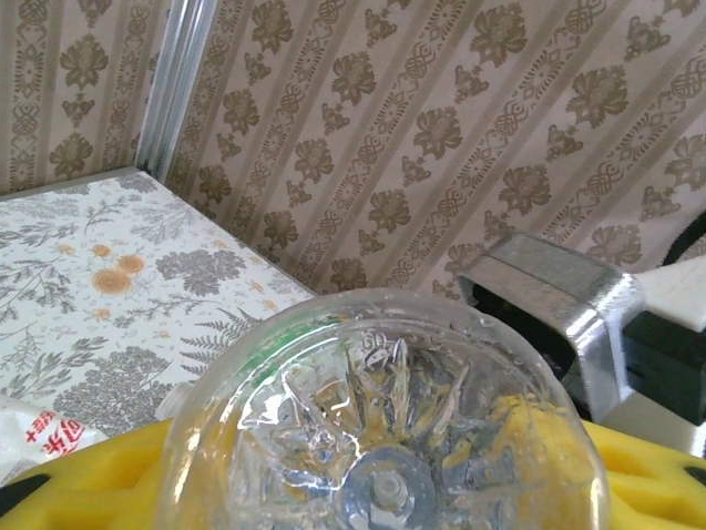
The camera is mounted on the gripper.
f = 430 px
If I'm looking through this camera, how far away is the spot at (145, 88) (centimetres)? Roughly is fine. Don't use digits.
Sixty-six centimetres
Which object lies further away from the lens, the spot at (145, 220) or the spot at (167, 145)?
The spot at (167, 145)
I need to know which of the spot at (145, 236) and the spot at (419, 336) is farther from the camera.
The spot at (145, 236)
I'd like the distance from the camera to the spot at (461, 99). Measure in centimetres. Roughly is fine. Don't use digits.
Fifty-six centimetres
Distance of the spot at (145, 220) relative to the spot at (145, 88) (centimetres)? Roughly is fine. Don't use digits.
Twenty-one centimetres
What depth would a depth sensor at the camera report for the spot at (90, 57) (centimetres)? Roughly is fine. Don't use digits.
Fifty-five centimetres
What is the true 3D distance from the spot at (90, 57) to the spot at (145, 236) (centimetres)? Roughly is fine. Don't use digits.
Twenty-four centimetres
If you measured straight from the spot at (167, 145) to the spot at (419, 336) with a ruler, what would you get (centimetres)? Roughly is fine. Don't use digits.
Seventy-seven centimetres
